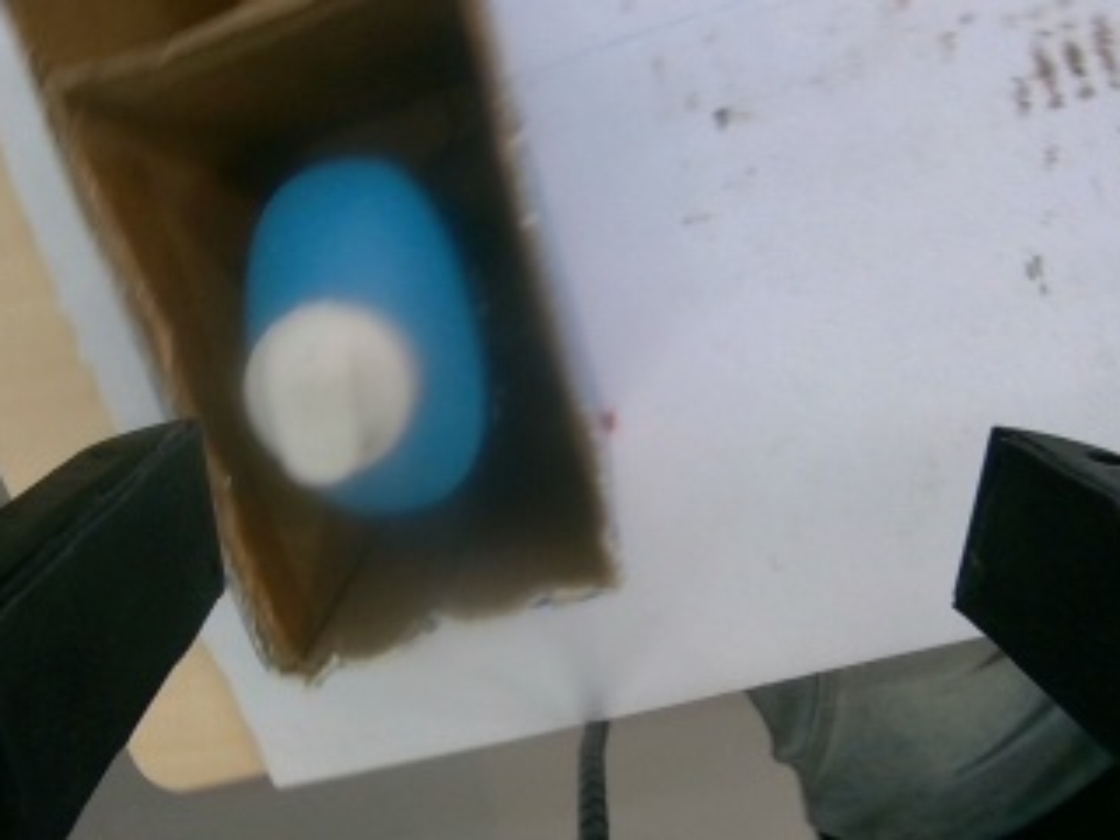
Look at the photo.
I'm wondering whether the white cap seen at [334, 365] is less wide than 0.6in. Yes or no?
No.

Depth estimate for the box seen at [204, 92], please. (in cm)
20

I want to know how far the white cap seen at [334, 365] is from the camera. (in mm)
140

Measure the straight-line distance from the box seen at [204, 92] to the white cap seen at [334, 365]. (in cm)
11

